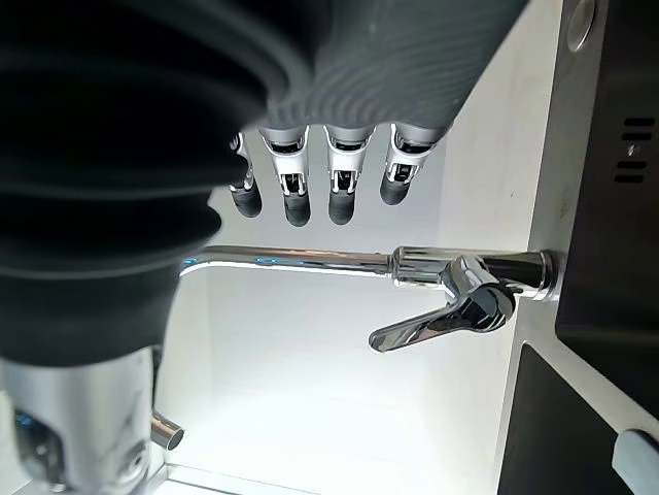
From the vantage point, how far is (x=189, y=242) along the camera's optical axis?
6.3 centimetres

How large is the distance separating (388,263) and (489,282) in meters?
0.101

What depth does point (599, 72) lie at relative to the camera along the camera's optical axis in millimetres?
235

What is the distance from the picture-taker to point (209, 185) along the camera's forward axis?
0.204 ft

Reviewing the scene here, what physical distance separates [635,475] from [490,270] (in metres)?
0.174

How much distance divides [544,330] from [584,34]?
0.249 meters

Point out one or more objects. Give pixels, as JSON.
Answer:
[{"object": "faucet", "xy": [454, 294]}]

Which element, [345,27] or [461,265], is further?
[461,265]

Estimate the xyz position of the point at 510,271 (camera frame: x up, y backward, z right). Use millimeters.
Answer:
(-5, -304, 182)

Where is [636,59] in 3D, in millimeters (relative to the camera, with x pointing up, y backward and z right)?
(146, -221, 226)

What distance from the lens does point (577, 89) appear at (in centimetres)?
26.5

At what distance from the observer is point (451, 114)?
9.2cm

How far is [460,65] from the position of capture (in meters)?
0.070

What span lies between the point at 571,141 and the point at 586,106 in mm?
28

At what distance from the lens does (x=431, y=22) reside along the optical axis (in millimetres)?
62

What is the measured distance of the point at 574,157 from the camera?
0.876 ft

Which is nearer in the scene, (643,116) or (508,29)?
(508,29)
